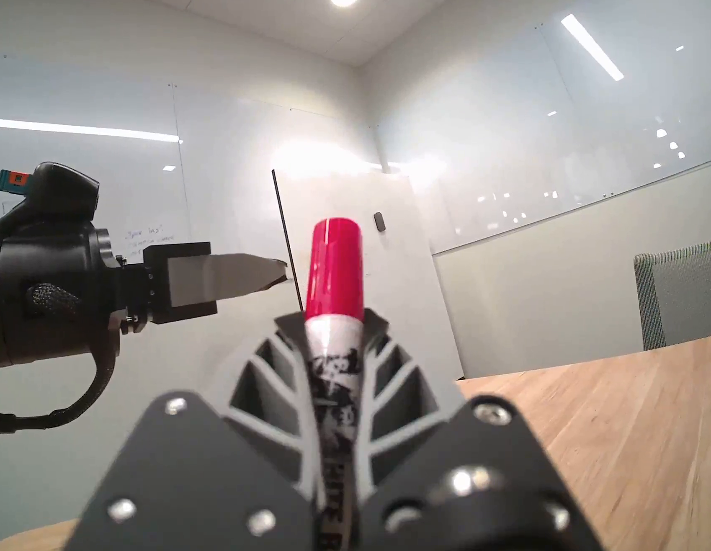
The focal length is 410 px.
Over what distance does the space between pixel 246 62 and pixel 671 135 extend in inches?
103.38

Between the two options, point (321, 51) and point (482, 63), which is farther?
point (321, 51)

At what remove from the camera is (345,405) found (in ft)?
0.362

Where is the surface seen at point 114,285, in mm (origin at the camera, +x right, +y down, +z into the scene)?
(-118, 7, 189)

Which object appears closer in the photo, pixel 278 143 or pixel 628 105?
pixel 628 105

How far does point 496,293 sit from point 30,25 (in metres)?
3.194

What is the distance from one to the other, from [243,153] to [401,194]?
3.756 feet

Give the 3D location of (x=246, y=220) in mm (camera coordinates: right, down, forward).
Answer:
(-629, -307, 2299)

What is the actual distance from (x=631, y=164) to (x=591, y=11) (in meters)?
0.965

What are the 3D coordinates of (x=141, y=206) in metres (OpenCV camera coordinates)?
(-1.059, -0.325, 1.899)

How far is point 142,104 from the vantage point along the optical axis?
197.8cm

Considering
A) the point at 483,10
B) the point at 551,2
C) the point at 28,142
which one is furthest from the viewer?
the point at 483,10

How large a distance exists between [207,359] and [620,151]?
2.496 m

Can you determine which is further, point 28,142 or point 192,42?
point 192,42

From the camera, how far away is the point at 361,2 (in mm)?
2602

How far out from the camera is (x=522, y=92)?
2501 mm

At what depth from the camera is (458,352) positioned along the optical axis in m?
3.074

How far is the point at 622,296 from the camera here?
89.66 inches

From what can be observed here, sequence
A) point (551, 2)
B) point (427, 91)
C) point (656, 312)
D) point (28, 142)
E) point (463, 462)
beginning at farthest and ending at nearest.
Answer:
1. point (427, 91)
2. point (551, 2)
3. point (28, 142)
4. point (656, 312)
5. point (463, 462)

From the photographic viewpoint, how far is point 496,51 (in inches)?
101.14

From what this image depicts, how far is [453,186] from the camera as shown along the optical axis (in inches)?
115.97

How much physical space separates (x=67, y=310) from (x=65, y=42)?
2396 mm

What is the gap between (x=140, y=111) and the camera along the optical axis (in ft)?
6.452
